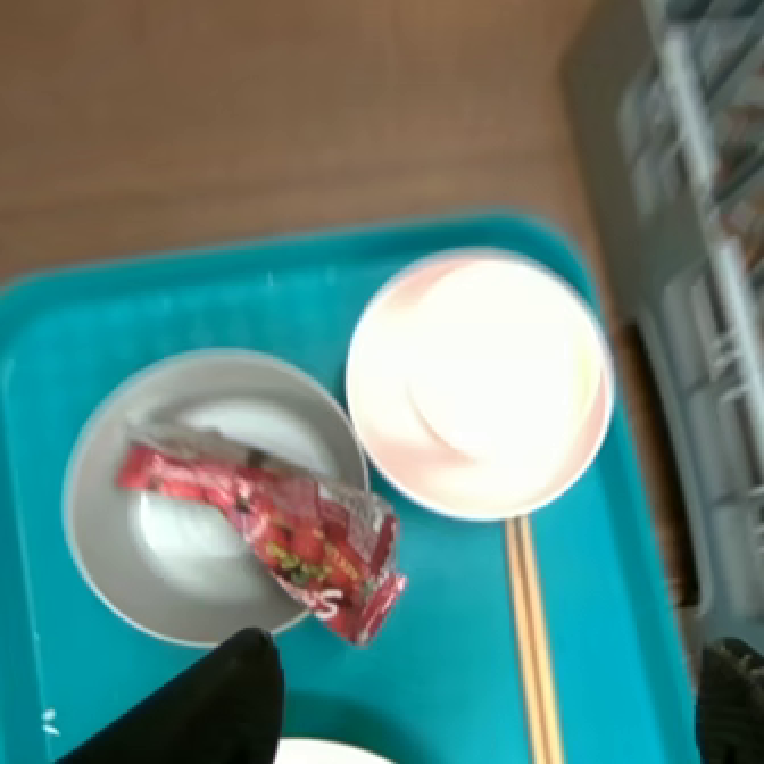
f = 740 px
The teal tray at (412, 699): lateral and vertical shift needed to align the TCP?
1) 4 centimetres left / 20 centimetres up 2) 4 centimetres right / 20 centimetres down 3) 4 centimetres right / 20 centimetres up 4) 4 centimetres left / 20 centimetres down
4
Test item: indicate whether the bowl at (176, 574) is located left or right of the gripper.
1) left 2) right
1
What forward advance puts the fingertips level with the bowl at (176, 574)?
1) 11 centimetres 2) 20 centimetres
2
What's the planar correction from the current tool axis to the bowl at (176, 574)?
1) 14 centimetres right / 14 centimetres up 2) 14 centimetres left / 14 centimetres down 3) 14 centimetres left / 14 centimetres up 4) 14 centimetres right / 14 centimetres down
2
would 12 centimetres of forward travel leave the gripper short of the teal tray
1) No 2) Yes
2
